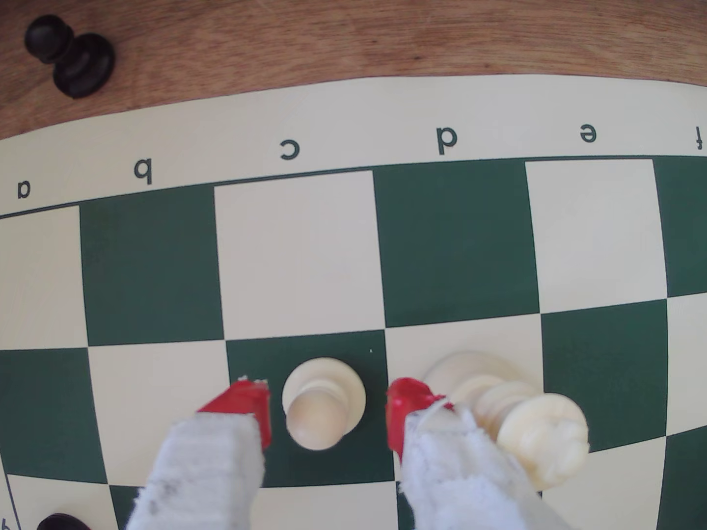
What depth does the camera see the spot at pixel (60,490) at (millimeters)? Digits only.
140
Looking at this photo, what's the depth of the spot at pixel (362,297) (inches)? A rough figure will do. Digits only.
6
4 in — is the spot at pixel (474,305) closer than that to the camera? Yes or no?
No
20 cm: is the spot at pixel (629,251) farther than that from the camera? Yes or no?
No
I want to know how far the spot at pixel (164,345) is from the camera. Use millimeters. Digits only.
141
